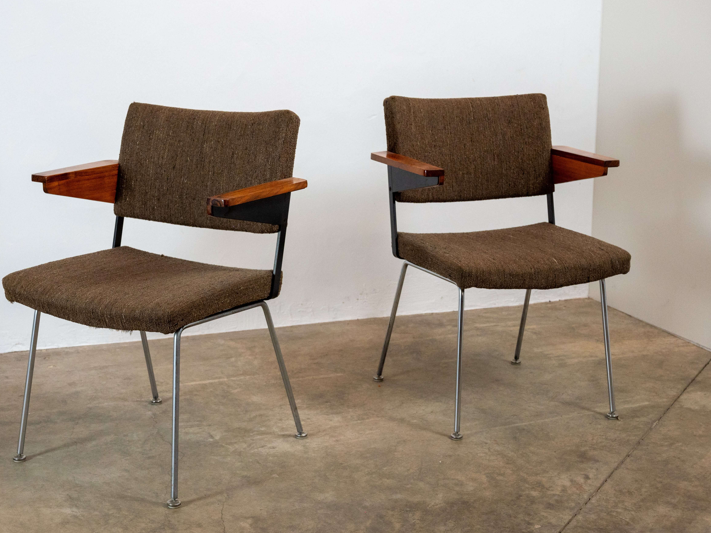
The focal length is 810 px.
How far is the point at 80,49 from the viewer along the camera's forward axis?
2.75 m

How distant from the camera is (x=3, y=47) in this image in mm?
2663

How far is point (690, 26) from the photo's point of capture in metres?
2.93

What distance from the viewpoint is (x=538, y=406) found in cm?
244

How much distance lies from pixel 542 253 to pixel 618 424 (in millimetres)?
543

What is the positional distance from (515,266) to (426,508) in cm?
67

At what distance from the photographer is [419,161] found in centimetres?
239

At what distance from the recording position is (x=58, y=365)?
2733mm

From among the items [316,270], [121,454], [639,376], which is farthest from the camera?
[316,270]

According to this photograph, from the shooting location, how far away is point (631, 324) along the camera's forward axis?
3228mm

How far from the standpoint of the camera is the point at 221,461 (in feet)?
6.77

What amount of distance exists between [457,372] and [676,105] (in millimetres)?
1505

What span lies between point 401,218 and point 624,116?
0.98 meters

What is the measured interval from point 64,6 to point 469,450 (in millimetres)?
1951

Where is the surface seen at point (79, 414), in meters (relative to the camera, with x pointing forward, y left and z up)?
(2.34, 0.81, -0.43)

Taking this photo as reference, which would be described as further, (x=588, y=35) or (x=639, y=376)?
(x=588, y=35)

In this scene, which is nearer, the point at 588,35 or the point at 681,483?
the point at 681,483

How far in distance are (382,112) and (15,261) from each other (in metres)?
1.46

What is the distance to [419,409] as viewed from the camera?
2410 millimetres

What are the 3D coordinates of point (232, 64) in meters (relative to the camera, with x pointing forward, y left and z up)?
(2.94, 0.45, 0.74)

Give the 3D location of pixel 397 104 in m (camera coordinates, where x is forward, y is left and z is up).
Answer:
(2.45, -0.13, 0.49)

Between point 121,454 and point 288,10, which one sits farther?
point 288,10

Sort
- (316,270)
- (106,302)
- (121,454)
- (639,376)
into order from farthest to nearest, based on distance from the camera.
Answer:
1. (316,270)
2. (639,376)
3. (121,454)
4. (106,302)
